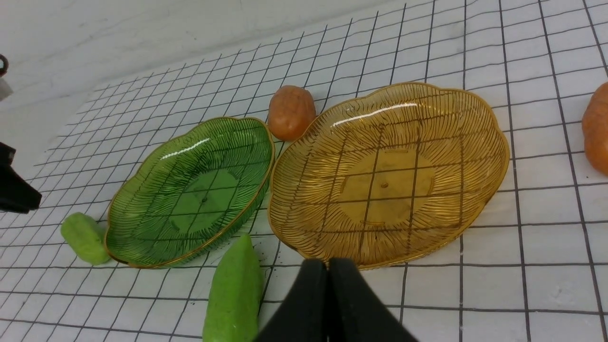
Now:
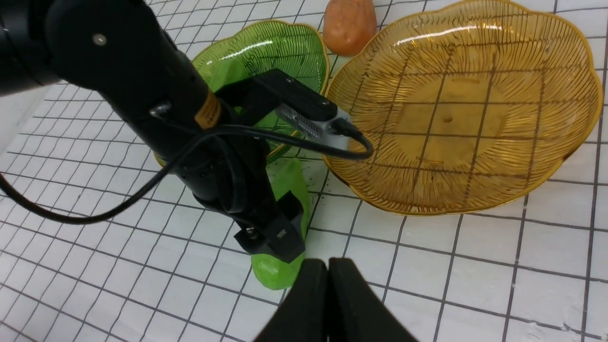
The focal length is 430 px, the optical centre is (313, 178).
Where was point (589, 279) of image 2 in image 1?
[528, 311]
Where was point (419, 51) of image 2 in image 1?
[354, 131]
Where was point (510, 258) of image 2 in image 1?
[455, 302]
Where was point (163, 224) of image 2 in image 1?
[112, 319]
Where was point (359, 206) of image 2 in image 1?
hidden
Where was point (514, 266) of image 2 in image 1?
[459, 309]
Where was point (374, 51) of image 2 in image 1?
[315, 135]
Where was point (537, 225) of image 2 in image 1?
[475, 268]
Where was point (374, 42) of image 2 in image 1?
[314, 127]
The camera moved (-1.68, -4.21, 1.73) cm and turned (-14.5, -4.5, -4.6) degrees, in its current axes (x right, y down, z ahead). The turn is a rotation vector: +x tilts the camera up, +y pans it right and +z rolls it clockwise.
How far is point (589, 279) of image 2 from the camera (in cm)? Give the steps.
In image 1: (528, 311)
Lens distortion: small
With the camera's turn undone = (528, 311) rotated by (14.5, 4.5, 4.6) degrees = (553, 219)
Disparity in y = 219 - 279 = -60 px
Pixels from centre = 219 - 178 = 41 px
Depth = (focal length × move down - pixels from centre × move ahead) / disparity = (430 × (-4.21) - 41 × 1.73) / (-60) = (-1810.3 - 70.93) / (-60) = -1881.23 / (-60) = 31.4 cm
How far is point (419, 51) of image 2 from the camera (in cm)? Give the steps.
In image 1: (354, 131)
Lens distortion: small
With the camera's turn undone = (354, 131) rotated by (14.5, 4.5, 4.6) degrees = (401, 19)
Disparity in y = 19 - 51 = -32 px
Pixels from centre = 19 - 178 = -159 px
Depth = (focal length × move down - pixels from centre × move ahead) / disparity = (430 × (-4.21) - (-159) × 1.73) / (-32) = (-1810.3 - (-275.07)) / (-32) = -1535.23 / (-32) = 48.0 cm
